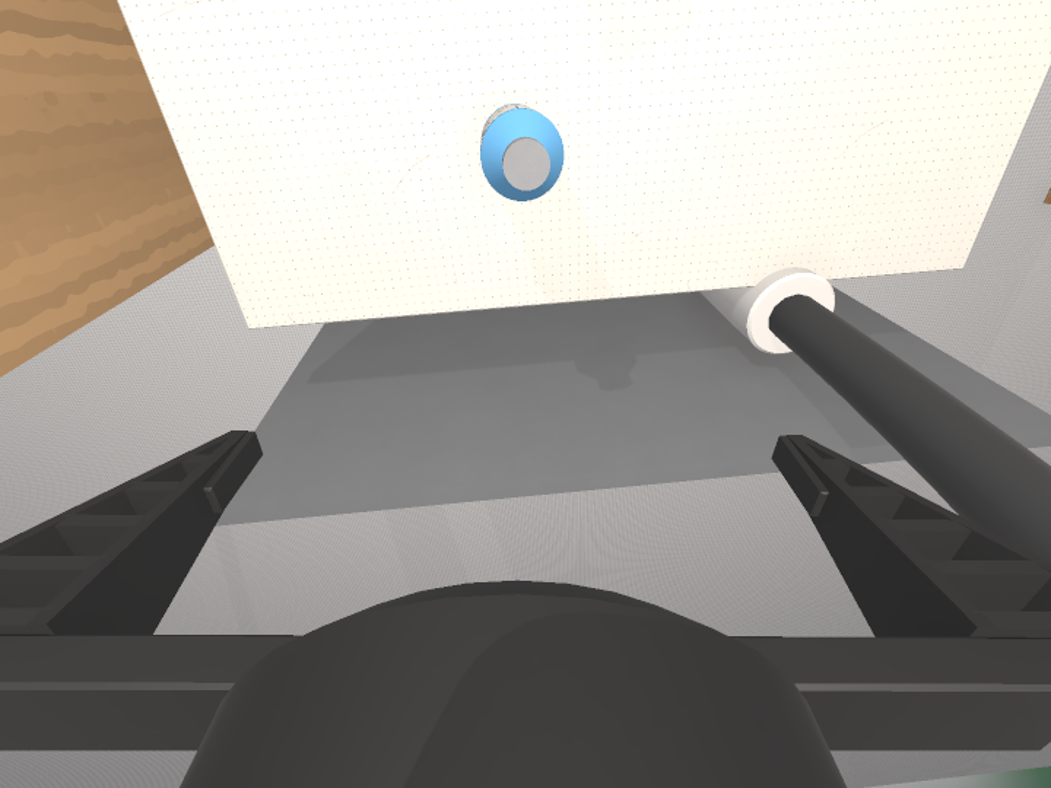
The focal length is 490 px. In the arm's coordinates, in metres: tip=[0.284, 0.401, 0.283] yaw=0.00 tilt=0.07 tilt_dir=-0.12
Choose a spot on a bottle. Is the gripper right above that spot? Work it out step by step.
Bottle: pixel (520, 152)
Where the gripper would land: (493, 181)
Offset right in the image ≈ 0.017 m
Offset up in the image ≈ 0.023 m
Image right, in the arm's axes = (cos(yaw), sin(yaw)) = (cos(0.00), sin(0.00)) = (1.000, 0.000)
Image up, in the arm's axes = (-sin(yaw), cos(yaw)) = (0.000, 1.000)
Move = offset right * image right + offset up * image up = 0.017 * (1.000, 0.000) + 0.023 * (0.000, 1.000) = (0.017, 0.023) m
Goal = tip + move = (0.284, 0.401) + (0.017, 0.023) = (0.301, 0.424) m
Length of the move = sqrt(0.017^2 + 0.023^2) = 0.029 m
Lined up (within 0.02 m)? 0.029 >= 0.02, so no
